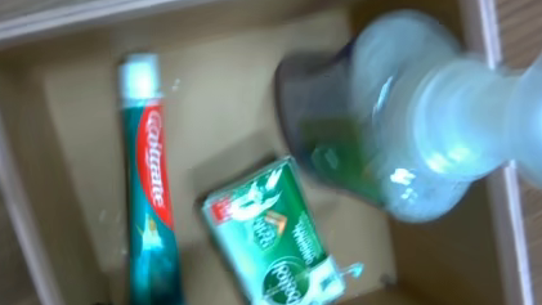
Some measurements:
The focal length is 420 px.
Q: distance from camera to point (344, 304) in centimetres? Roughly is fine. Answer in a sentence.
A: I'd say 27 centimeters.
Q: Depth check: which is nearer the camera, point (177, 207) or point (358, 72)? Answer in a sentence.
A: Pretty sure it's point (358, 72).
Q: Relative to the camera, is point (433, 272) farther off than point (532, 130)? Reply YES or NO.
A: YES.
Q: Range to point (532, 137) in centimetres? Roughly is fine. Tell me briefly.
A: Roughly 11 centimeters from the viewpoint.
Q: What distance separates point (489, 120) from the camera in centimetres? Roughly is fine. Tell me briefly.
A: Depth: 13 centimeters.
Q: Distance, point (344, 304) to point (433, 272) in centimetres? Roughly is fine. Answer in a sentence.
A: The distance is about 6 centimeters.
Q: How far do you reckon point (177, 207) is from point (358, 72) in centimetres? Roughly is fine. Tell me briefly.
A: Approximately 14 centimeters.
